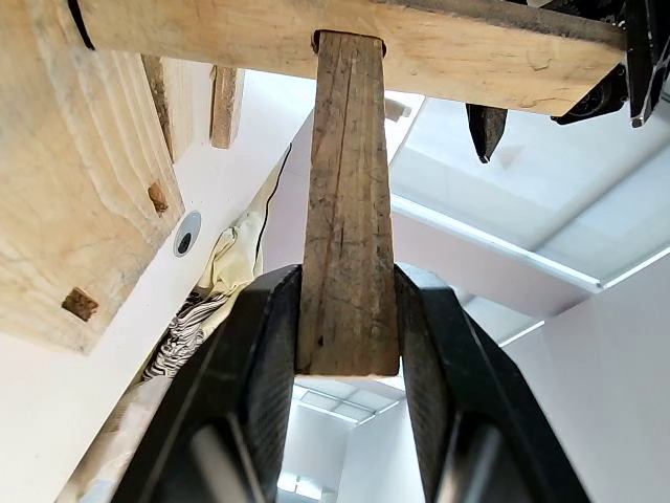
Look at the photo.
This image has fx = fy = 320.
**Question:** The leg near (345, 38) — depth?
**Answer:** About 124 millimeters

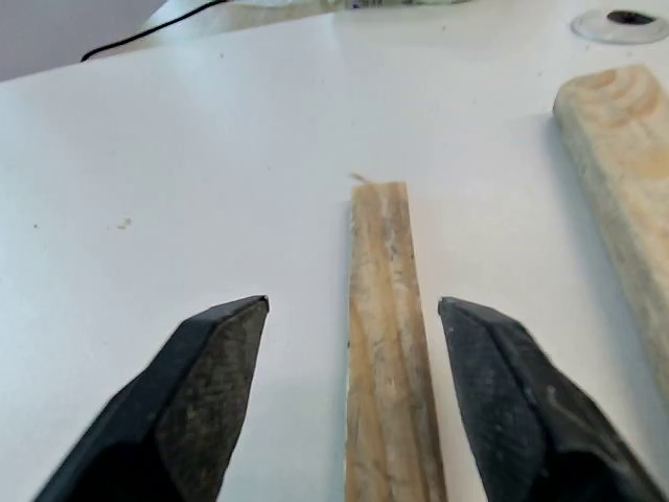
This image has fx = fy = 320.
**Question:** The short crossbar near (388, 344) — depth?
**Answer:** About 103 millimeters

